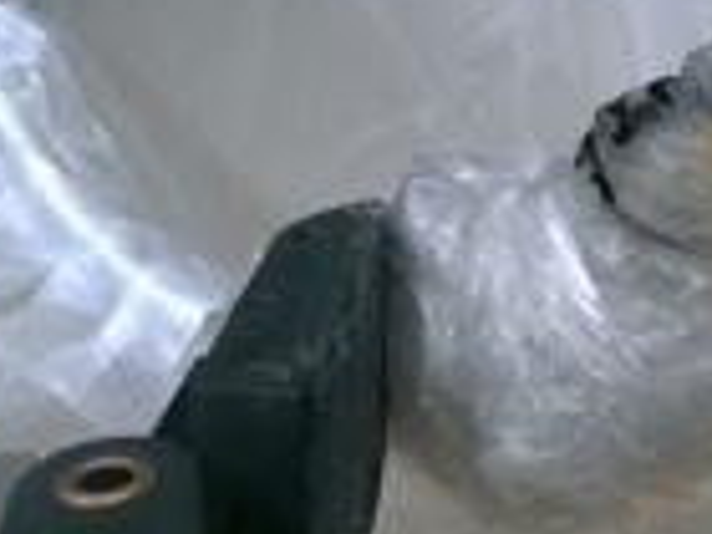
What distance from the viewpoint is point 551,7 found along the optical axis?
13.87 inches

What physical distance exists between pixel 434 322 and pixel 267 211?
10.95 inches

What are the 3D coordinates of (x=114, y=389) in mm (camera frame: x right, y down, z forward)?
(-38, 19, 186)

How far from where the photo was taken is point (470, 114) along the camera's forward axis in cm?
38.6

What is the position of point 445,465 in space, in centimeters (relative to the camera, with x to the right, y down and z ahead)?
(0.8, 1.7, 9.8)

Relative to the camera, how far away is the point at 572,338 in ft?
0.297

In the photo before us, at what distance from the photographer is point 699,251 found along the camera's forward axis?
8.6cm

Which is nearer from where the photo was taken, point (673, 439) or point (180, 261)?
point (673, 439)

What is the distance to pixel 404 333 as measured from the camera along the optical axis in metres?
0.098

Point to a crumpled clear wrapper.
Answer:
(633, 312)

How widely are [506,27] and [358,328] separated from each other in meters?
0.294

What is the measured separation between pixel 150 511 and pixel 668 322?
0.043 meters

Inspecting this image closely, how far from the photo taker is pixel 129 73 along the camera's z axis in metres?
0.301

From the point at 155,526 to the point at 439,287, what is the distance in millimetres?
39

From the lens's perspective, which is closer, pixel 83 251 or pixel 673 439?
pixel 673 439

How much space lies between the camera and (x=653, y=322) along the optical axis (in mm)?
87

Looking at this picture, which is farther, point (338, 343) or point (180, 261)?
point (180, 261)

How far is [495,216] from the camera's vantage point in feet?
0.319
